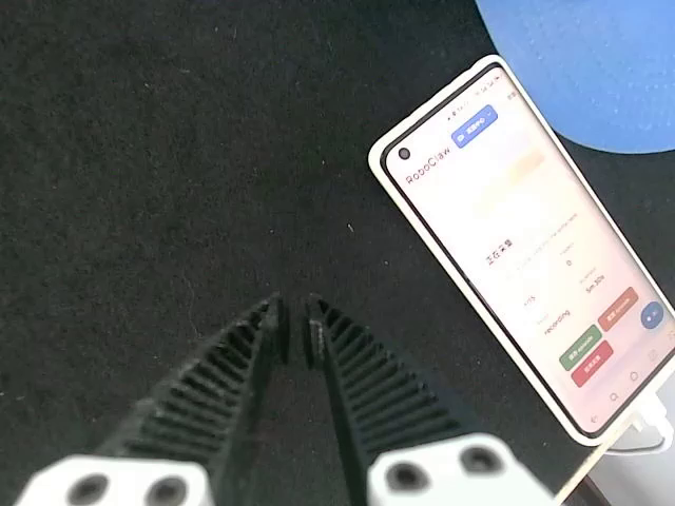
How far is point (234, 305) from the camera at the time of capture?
0.18 meters

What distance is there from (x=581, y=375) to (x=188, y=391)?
0.18 metres

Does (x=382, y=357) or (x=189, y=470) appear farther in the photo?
(x=382, y=357)

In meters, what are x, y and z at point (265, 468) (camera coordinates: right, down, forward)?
(-0.025, 0.084, 0.182)

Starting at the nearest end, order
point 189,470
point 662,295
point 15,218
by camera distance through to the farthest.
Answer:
point 189,470, point 15,218, point 662,295

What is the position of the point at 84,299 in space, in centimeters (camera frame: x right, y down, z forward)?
(-8.7, 1.9, 17.0)

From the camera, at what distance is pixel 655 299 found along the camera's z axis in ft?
0.72

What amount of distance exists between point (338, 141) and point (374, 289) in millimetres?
61

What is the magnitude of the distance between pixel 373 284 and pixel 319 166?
5.2 cm

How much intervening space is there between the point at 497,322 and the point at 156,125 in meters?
0.16

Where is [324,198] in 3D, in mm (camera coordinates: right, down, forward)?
(-2, -19, 189)

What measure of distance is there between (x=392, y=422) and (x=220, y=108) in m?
0.14

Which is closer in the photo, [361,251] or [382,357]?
[382,357]

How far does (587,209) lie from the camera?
21.3cm

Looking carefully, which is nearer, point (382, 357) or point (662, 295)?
point (382, 357)

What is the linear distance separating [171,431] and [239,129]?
124 millimetres

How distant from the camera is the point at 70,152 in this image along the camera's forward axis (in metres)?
0.17

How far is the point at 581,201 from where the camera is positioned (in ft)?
0.70

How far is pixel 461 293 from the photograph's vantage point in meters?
0.20

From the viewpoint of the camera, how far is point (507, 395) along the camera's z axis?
0.670ft

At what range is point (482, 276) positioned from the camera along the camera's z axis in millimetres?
201

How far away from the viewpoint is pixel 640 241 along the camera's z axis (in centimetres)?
22.1

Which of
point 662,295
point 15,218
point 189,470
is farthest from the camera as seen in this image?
point 662,295
